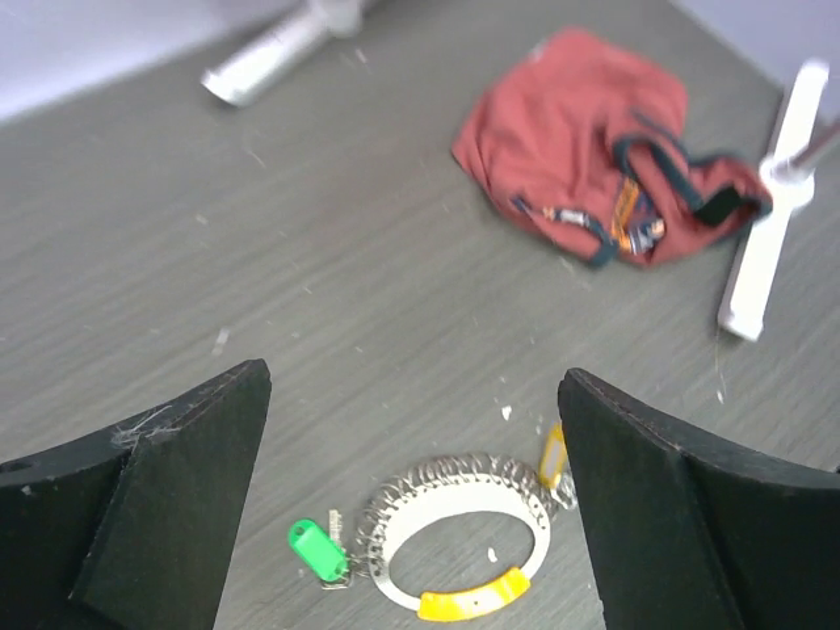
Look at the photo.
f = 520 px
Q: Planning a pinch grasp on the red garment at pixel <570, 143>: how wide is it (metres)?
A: 0.257
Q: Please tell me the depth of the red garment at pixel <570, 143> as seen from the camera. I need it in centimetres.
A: 48.9
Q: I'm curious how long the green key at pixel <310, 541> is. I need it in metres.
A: 0.050
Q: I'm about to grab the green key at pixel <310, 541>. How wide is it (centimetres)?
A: 2.3
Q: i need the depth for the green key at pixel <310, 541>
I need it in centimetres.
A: 35.7
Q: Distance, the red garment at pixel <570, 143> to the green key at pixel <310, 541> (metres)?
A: 0.412
